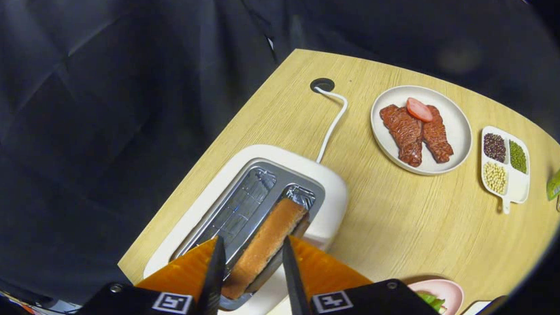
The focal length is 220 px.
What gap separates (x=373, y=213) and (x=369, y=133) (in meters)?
0.164

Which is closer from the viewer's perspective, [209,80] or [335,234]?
[335,234]

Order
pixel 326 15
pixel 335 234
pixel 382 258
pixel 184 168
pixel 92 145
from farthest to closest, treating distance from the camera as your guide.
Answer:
pixel 184 168 → pixel 326 15 → pixel 92 145 → pixel 382 258 → pixel 335 234

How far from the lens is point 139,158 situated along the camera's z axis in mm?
692

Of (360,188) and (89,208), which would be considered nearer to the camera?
(360,188)

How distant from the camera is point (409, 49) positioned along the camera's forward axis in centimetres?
49.3

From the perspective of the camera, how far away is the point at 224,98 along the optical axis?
2.811 ft

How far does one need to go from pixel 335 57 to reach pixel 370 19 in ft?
0.668

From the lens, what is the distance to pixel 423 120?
333mm

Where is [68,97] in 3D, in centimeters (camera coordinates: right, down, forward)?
(-59.4, -19.1, 39.4)

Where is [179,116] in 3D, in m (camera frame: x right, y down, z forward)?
(-0.383, -0.180, 0.786)

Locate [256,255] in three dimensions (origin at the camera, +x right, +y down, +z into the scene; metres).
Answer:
(-0.015, 0.080, 0.144)

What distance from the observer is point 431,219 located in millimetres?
275

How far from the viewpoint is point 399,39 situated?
0.487 meters

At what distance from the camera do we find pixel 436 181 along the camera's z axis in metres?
0.300

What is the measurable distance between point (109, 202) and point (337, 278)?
853 mm

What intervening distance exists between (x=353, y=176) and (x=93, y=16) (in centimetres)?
80.4

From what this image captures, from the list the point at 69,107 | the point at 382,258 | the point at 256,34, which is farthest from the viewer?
the point at 256,34

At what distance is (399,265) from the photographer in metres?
0.257

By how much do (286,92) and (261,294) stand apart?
0.455 meters

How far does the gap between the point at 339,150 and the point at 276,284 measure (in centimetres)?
28.6

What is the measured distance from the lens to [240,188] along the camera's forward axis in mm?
204
